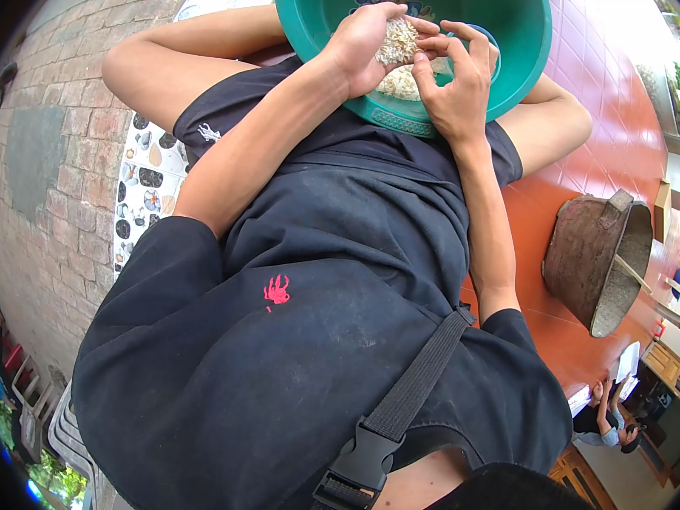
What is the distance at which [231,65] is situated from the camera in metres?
0.26

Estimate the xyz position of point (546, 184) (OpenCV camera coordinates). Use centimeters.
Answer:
(47.1, -16.3, 44.3)

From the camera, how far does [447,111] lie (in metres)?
0.22

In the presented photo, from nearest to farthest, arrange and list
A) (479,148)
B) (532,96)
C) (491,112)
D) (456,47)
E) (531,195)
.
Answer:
(456,47) < (479,148) < (491,112) < (532,96) < (531,195)

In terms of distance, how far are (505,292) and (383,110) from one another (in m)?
0.29

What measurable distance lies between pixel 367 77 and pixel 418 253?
183 mm

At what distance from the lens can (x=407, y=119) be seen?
252mm

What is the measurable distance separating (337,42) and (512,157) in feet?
0.94

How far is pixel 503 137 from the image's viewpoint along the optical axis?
29.0 cm

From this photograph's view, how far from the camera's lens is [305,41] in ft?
0.61

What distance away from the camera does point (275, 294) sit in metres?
0.20

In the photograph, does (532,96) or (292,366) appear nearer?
(292,366)

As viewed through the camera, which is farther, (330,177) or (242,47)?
(242,47)

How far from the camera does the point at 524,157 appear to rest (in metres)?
0.30

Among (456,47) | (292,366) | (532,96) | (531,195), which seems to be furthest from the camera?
(531,195)

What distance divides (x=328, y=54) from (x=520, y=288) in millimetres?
635

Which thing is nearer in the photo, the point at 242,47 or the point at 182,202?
the point at 182,202

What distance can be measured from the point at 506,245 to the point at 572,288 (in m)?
0.32

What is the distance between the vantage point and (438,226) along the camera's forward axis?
250mm

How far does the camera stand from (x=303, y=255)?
0.23 m

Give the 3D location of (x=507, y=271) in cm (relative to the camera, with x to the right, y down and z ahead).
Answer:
(23.3, 2.4, 31.0)

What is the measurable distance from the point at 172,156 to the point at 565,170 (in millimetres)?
951

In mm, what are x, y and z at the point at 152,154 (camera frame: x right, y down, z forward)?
(-459, -239, 477)
